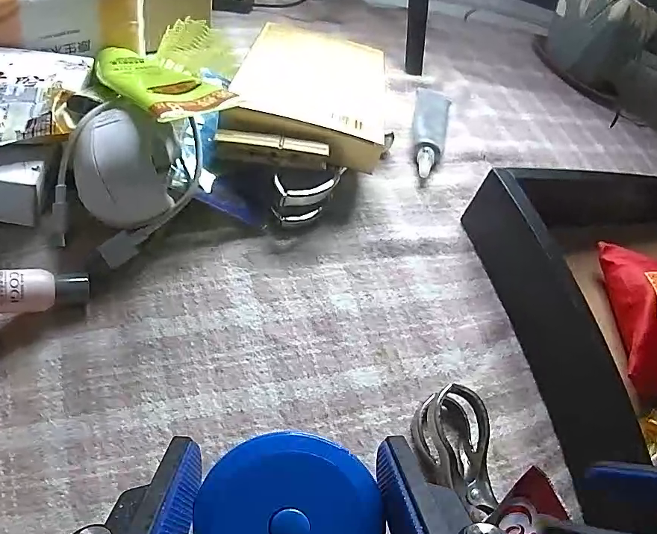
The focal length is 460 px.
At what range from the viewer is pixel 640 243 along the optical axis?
0.325 m

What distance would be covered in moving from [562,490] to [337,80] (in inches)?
10.44

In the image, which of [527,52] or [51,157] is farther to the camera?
[527,52]

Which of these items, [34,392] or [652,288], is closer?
[34,392]

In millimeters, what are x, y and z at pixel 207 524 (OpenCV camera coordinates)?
(-28, 61, 94)

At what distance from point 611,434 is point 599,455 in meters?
0.015

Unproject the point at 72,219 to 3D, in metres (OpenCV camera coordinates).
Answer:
(-0.136, -0.029, 0.220)

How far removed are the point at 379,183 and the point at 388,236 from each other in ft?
0.137

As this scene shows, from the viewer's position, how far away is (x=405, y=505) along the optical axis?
0.086m

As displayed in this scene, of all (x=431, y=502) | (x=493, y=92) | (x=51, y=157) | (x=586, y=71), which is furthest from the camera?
(x=586, y=71)

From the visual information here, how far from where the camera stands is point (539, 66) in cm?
47.2

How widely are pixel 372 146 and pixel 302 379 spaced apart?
127 millimetres

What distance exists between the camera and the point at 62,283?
18.4 cm

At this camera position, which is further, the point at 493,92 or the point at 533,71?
the point at 533,71

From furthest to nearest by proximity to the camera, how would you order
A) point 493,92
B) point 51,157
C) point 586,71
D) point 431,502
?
1. point 586,71
2. point 493,92
3. point 51,157
4. point 431,502

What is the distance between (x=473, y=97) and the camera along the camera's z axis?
376 millimetres

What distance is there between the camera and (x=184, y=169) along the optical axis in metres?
0.214

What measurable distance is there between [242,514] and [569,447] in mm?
186

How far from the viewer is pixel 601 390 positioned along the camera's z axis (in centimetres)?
18.5

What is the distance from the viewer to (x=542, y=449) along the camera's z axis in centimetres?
20.6

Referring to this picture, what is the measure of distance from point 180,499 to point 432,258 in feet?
0.657

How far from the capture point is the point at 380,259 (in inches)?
9.78

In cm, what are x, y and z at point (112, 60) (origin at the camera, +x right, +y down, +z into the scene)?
(-12.7, -13.0, 23.8)
